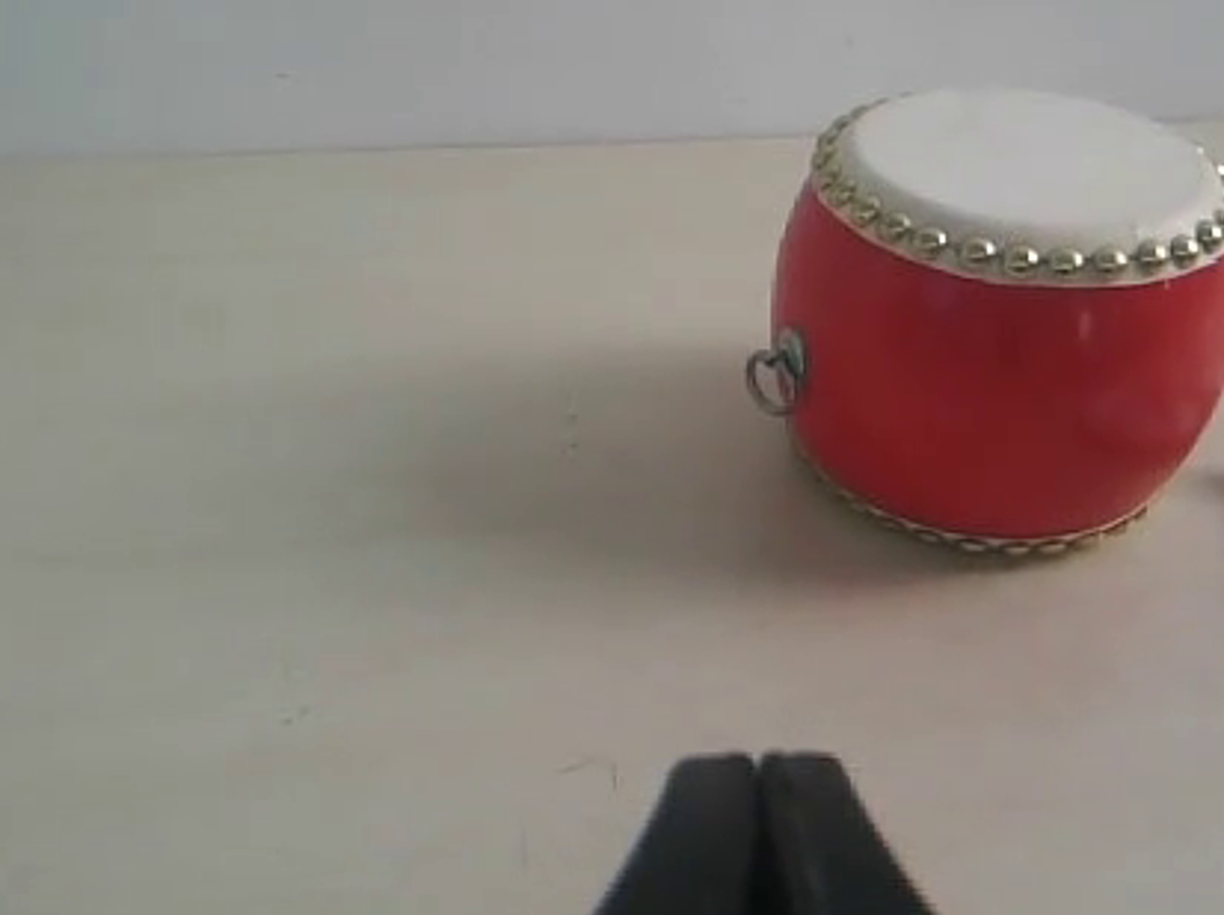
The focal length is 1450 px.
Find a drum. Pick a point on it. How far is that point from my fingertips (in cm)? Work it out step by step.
Where the fingertips would meet: at (761, 860), depth ≈ 12.0 cm
Drum: at (994, 359), depth ≈ 38.4 cm
Ahead = object depth − fingertip depth = 38.4 − 12.0 = 26.4 cm
Right of the fingertips ≈ 6.5 cm
Down from the fingertips ≈ -6.1 cm
Distance = √(ahead² + right² + down²) = √(26.4² + 6.5² + (-6.1)²) = 27.9 cm
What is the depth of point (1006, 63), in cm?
69.2
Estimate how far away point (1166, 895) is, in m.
0.33
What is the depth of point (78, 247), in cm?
56.0
